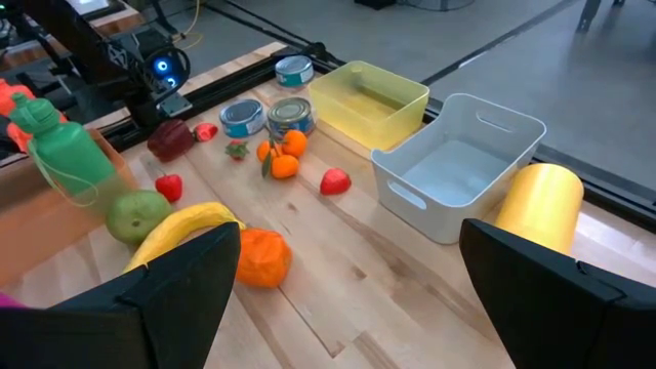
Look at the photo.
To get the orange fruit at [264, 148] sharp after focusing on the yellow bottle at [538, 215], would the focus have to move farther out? yes
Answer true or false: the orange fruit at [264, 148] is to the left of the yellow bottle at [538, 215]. true
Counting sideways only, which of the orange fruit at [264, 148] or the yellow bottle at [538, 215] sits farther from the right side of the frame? the orange fruit
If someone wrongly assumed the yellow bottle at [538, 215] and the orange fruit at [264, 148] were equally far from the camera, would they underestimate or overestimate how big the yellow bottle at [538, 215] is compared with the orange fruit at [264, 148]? overestimate
